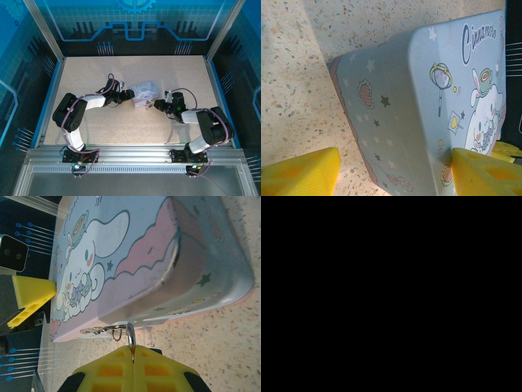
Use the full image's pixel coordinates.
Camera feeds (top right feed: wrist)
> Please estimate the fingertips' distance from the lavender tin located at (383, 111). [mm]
29
